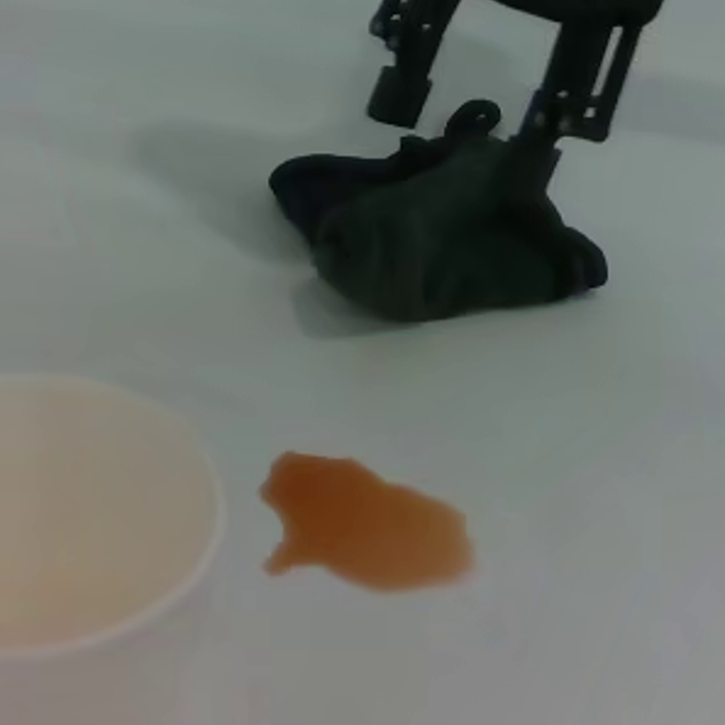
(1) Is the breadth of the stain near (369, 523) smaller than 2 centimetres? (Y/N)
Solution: N
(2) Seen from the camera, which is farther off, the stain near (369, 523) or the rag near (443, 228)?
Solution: The rag
